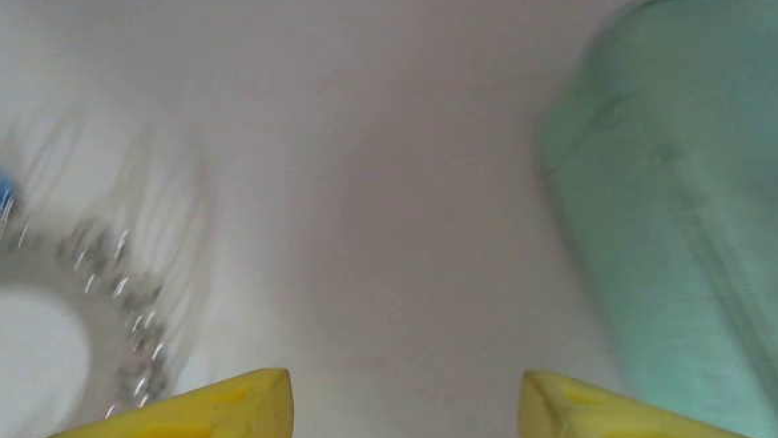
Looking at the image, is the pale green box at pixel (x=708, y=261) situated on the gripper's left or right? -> right
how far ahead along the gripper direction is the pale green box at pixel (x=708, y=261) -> 0.106 m
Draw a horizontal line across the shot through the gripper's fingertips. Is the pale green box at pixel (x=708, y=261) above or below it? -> above
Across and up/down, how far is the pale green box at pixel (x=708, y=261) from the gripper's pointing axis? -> right by 0.120 m and down by 0.039 m
